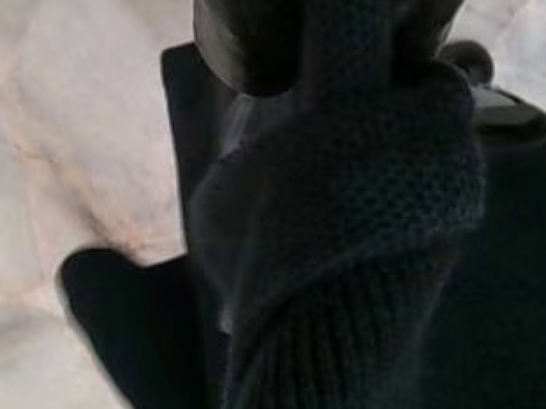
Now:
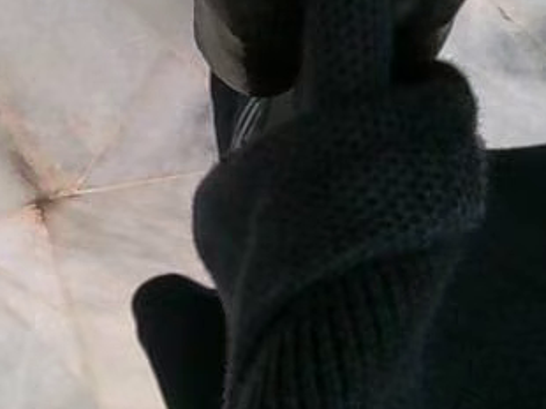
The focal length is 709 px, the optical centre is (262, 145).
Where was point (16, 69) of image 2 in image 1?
[78, 127]
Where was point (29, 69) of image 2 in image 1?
[90, 126]
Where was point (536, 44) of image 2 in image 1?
out of view
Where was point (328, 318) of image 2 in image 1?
on the gripper
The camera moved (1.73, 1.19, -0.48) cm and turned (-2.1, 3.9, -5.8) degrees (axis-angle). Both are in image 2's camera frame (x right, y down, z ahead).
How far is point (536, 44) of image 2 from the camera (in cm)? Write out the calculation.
In image 1: out of view, so can't triangulate
Estimated depth ≈ 82.9 cm
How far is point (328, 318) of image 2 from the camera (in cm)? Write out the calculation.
In image 1: it moves with the camera, so can't triangulate
Estimated depth ≈ 6.2 cm
